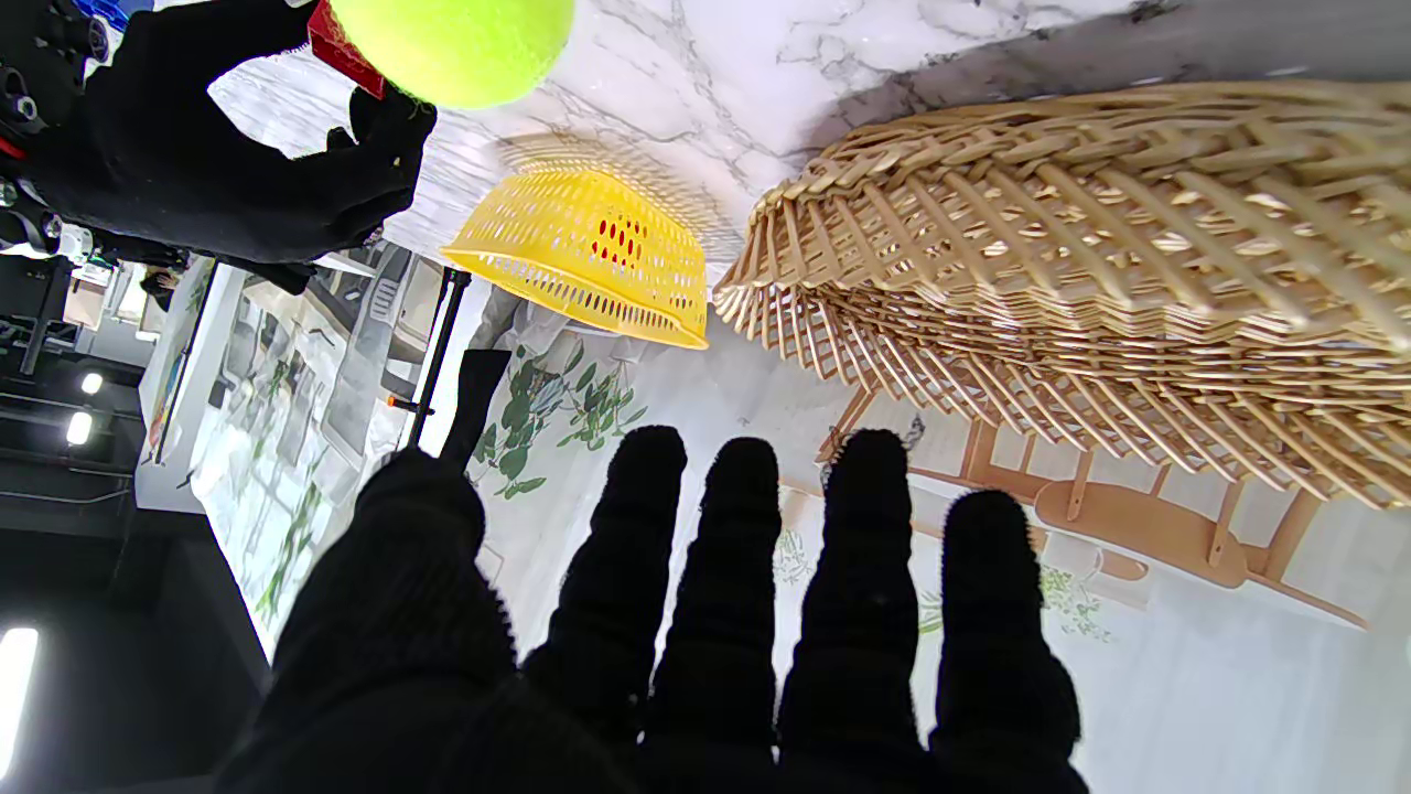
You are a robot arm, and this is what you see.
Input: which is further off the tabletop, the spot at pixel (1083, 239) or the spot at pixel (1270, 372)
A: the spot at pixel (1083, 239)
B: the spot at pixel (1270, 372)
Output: A
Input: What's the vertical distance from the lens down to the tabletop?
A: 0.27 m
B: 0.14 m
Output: B
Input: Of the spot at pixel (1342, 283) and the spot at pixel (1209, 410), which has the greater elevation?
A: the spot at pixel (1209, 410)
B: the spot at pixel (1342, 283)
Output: B
